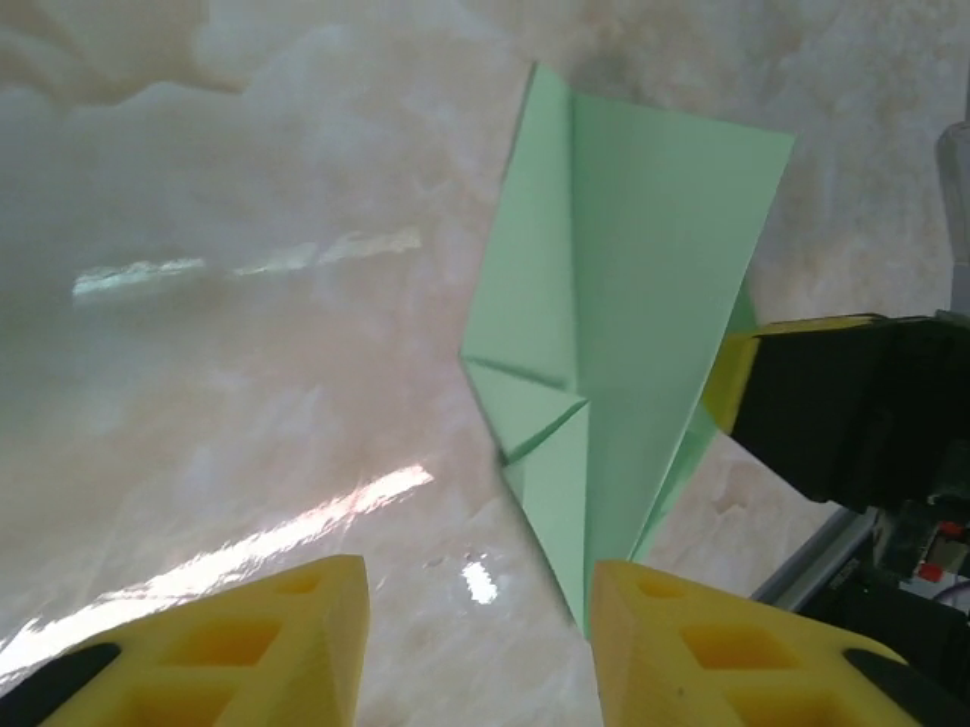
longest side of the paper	15.6 centimetres.
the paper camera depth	19.7 centimetres.
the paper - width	8.0 centimetres.
